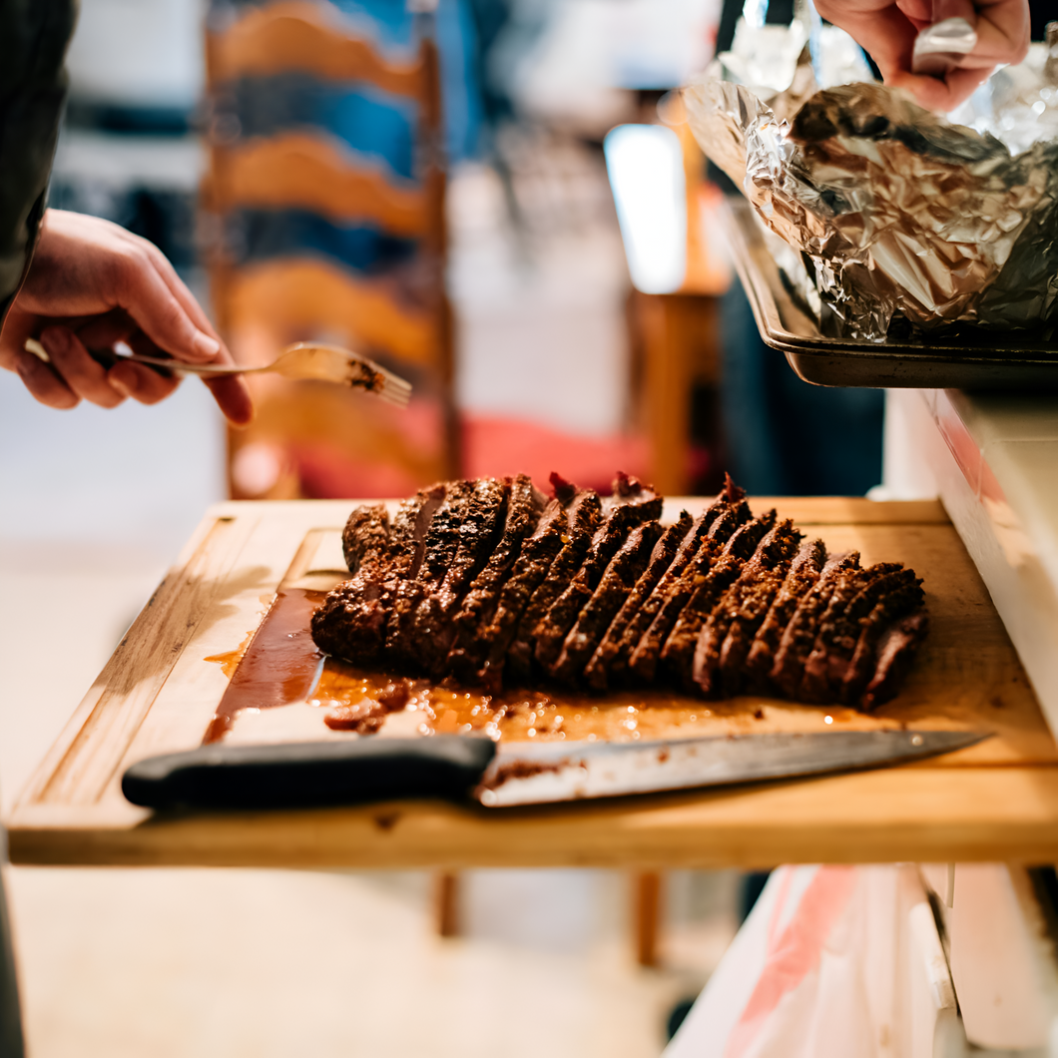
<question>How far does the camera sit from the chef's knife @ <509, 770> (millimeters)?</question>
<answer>558 millimeters</answer>
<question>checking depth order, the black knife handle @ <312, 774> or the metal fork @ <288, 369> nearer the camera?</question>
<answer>the black knife handle</answer>
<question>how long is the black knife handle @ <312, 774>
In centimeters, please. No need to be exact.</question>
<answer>13 centimeters</answer>
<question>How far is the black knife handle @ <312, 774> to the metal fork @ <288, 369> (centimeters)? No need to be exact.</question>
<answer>25 centimeters</answer>
